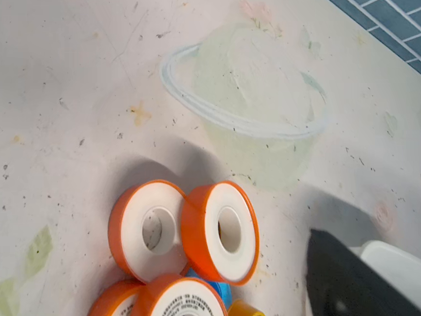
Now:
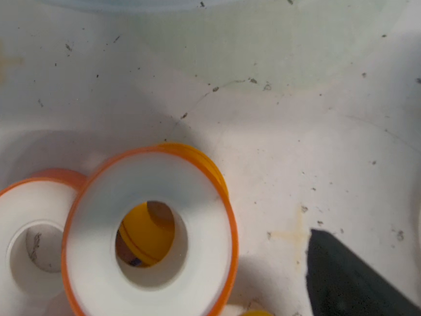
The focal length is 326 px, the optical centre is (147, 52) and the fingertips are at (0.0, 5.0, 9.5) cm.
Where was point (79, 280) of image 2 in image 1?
[206, 235]
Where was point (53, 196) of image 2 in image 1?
[171, 195]
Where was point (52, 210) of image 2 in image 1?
[169, 203]
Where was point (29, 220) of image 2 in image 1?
[157, 204]
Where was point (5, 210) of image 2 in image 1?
[146, 194]
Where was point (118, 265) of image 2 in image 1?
[218, 235]
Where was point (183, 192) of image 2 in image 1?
[241, 212]
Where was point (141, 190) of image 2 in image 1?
[228, 203]
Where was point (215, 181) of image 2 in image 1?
[252, 211]
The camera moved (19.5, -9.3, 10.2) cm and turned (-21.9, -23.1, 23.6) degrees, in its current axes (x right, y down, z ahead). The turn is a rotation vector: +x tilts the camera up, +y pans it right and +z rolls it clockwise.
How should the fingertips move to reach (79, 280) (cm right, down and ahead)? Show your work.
Match in image 1: (206, 235)
Lens distortion: small
Corrected for the turn = (206, 235) rotated by (21.9, 23.1, -23.6) degrees = (395, 48)
Parallax in x = 395 − 79 = 316 px
Pixels from centre = 395 − 147 = 248 px
Depth = (focal length × move right − pixels from centre × move ahead) / parallax = (326 × 19.5 − 248 × 10.2) / 316 = (6357 − 2529.6) / 316 = 3827.4 / 316 = 12.1 cm
Right of the camera ≈ -2.5 cm
Down from the camera ≈ 7.9 cm
From the fingertips = (right, down, depth) − fingertips = (-2.5, 7.9, 12.1) − (0.0, 5.0, 9.5) = (-2.5, 2.9, 2.6) cm
Between the fingers? no
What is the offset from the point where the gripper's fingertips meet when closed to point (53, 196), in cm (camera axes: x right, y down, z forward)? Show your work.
Match in image 1: (171, 195)
Lens distortion: small
Corrected for the turn = (171, 195) rotated by (21.9, 23.1, -23.6) degrees = (341, 23)
Parallax in x = 341 − 53 = 288 px
Pixels from centre = 341 − 147 = 194 px
Depth = (focal length × move right − pixels from centre × move ahead) / parallax = (326 × 19.5 − 194 × 10.2) / 288 = (6357 − 1978.8) / 288 = 4378.2 / 288 = 15.2 cm
Right of the camera ≈ -4.3 cm
Down from the camera ≈ 6.2 cm
From the fingertips = (right, down, depth) − fingertips = (-4.3, 6.2, 15.2) − (0.0, 5.0, 9.5) = (-4.3, 1.2, 5.7) cm
Between the fingers? no
